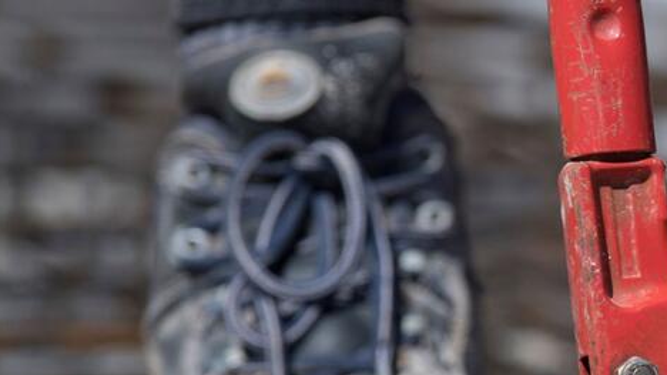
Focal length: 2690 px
the boot tongue distance to camera (mm)	904
the grey work boot at [308, 348] depth value (mm)	876
camera range to the shoe lace (mm)	897
pixel [225, 17] z distance from camera (mm)	924
lens-to-pixel [241, 64] distance (mm)	911
the grey work boot at [308, 348]–the boot tongue at [302, 81] distance (mm)	94
depth reading for pixel [272, 315] (mm)	873
